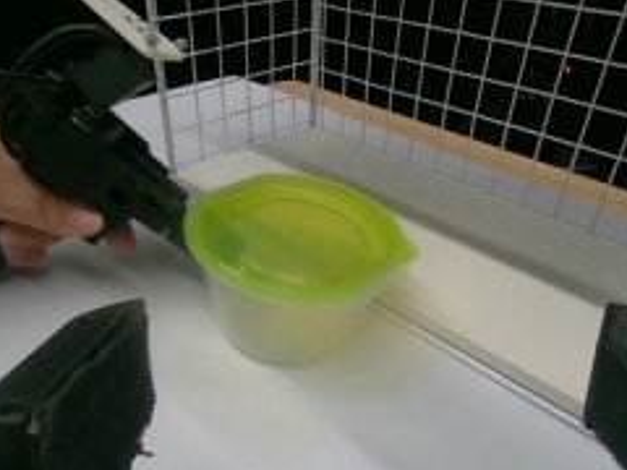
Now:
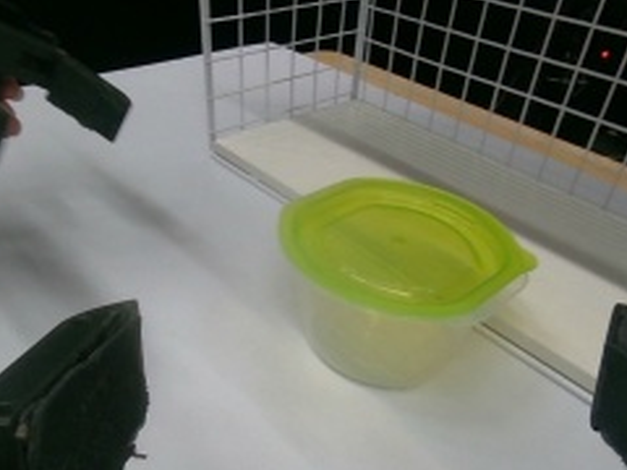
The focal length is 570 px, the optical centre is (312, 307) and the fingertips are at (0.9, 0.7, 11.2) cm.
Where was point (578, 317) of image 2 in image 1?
[502, 309]
